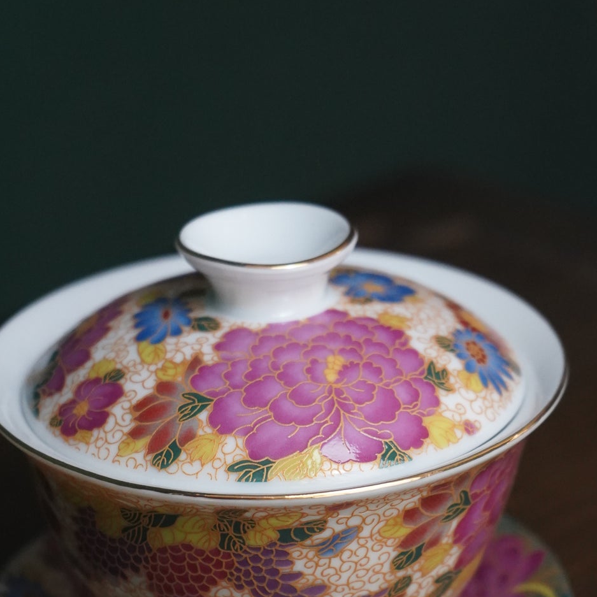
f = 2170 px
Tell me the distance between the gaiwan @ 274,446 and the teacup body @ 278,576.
0.023 m
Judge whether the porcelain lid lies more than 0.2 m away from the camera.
yep
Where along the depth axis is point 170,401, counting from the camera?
0.381 m
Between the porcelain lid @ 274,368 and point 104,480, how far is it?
0.036 m
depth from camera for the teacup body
0.378 m
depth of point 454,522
0.388 m
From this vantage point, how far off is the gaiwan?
0.373 m
